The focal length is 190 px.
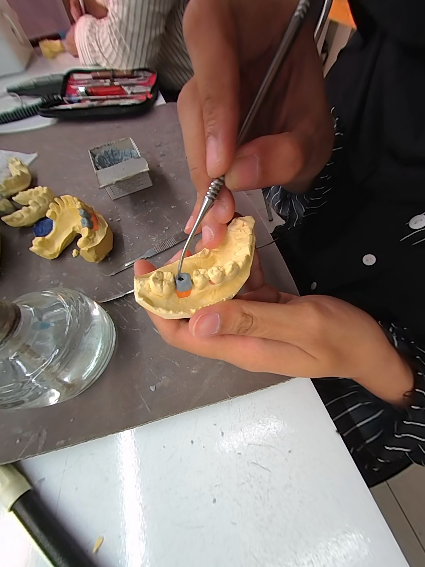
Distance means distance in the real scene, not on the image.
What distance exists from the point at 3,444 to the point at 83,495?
0.197ft

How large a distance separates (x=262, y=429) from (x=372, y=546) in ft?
0.225

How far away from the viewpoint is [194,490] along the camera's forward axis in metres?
0.112

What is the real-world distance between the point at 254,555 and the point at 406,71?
0.307 meters

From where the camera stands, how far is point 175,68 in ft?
1.835

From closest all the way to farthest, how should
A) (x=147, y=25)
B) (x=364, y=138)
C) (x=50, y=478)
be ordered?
(x=50, y=478)
(x=364, y=138)
(x=147, y=25)

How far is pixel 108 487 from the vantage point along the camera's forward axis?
11.5 cm

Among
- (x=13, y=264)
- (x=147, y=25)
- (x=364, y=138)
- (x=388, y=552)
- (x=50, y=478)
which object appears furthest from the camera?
(x=147, y=25)

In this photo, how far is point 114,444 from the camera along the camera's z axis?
12.6cm

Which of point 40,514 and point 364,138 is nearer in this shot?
point 40,514

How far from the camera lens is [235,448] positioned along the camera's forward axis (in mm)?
120

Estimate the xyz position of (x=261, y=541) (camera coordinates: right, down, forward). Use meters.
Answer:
(0.026, 0.135, 0.101)

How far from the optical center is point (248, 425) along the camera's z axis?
125 mm

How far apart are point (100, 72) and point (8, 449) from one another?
617 millimetres

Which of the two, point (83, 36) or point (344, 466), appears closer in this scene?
point (344, 466)

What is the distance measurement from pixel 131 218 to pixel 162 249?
0.065 metres

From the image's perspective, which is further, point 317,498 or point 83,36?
point 83,36

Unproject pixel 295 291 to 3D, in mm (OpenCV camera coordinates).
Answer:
(77, 8, 178)

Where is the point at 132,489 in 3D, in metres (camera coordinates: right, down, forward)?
(-0.048, 0.123, 0.115)

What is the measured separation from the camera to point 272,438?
12.2 cm

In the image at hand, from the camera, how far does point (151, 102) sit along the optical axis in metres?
0.364

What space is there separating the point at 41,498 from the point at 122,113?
478 millimetres

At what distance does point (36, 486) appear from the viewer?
0.116 meters
